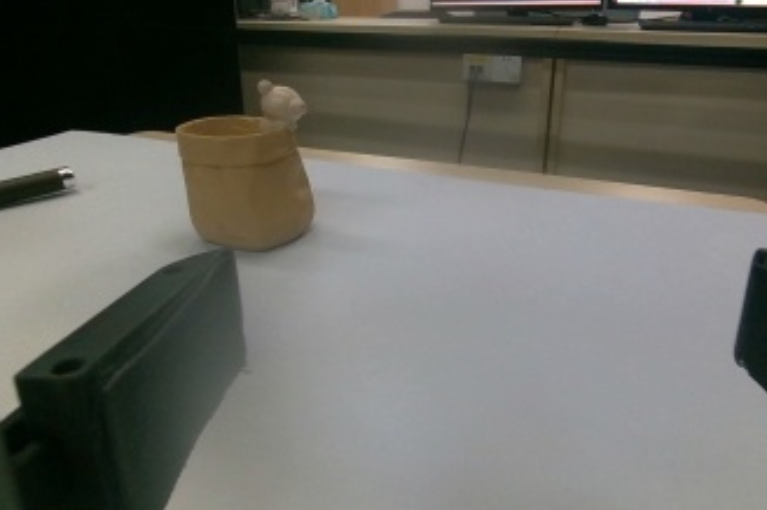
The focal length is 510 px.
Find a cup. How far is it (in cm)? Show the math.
Location: (251, 202)
Opposite edges: (188, 192), (305, 171)
Apparent span = √((305 - 188)² + (192 - 171)²) = 119 px
Actual span ≈ 7.7 cm
Depth = focal length · actual span / apparent span = 510 · 7.7 / 119 = 33.0 cm
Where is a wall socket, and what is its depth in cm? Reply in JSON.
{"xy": [499, 66], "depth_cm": 144.9}
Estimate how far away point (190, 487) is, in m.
0.179
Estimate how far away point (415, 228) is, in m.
0.374
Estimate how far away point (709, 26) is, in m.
1.375
